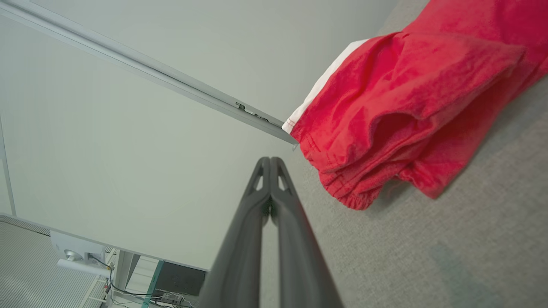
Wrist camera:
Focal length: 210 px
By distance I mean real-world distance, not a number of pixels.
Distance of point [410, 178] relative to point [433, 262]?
roughly 0.058 meters
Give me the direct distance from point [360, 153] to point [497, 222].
roughly 0.087 meters
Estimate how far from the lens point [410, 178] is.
roughly 0.151 meters
